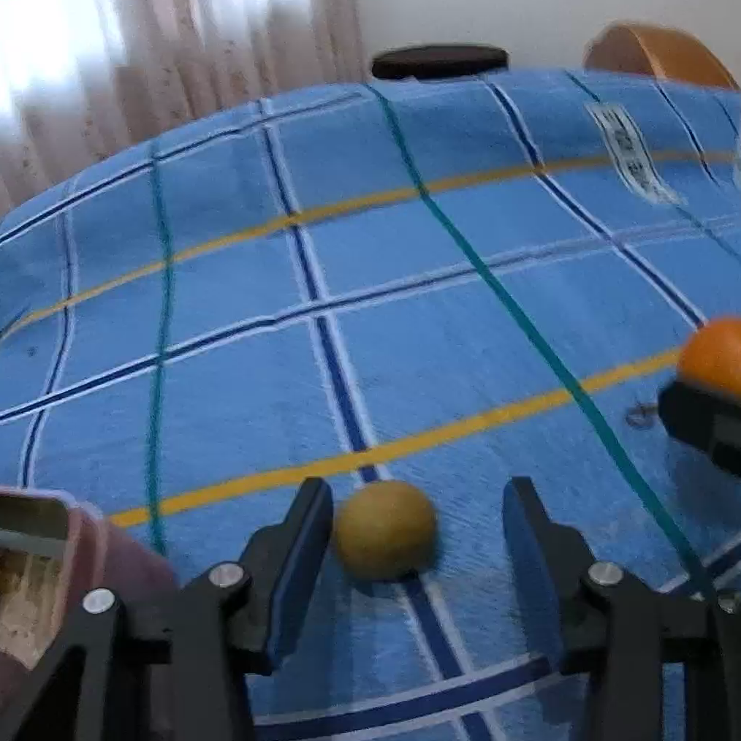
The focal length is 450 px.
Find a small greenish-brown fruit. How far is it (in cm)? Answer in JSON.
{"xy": [384, 531], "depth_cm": 10.6}
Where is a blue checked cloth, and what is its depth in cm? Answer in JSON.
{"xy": [335, 336], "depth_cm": 17.9}
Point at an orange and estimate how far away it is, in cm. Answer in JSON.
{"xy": [732, 356], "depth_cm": 9.6}
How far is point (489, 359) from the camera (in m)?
0.17
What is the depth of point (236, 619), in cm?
6.4
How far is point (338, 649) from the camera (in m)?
0.10
